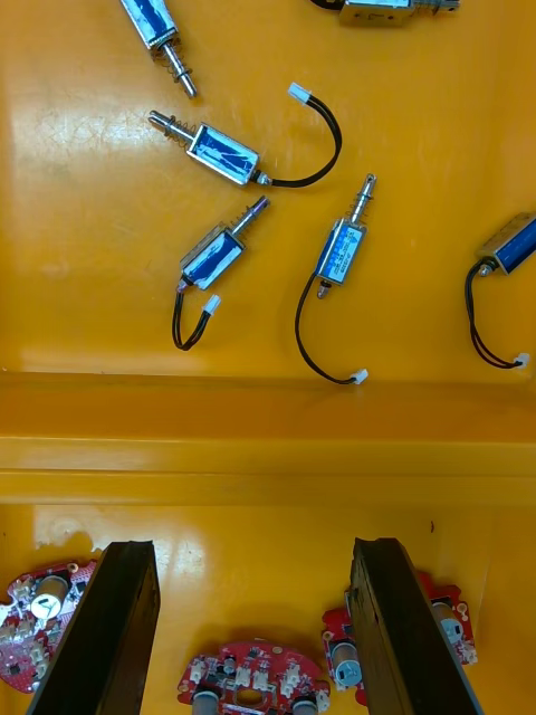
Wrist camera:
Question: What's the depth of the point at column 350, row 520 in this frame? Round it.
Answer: Relative to the camera, the point at column 350, row 520 sits at a depth of 10in.

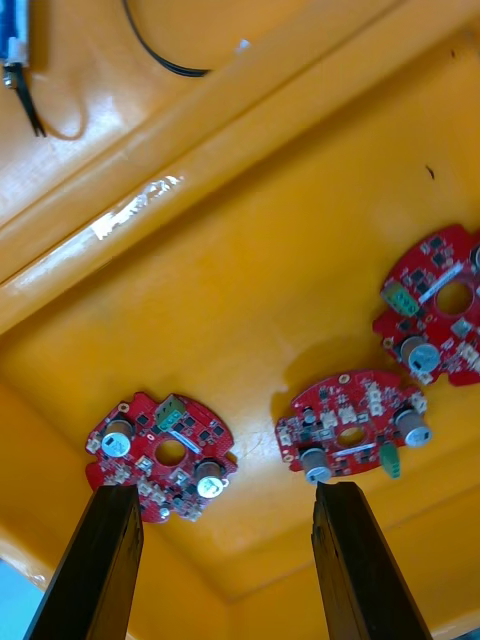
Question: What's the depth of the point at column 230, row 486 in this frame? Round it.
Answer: Relative to the camera, the point at column 230, row 486 sits at a depth of 11in.

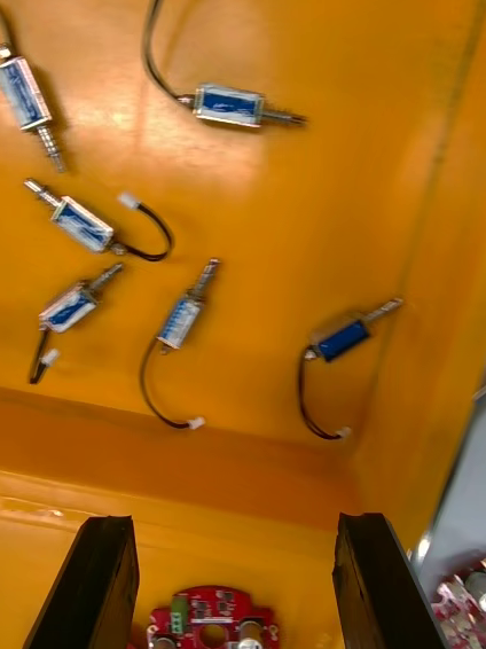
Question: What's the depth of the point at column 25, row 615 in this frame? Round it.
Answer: Relative to the camera, the point at column 25, row 615 sits at a depth of 13in.

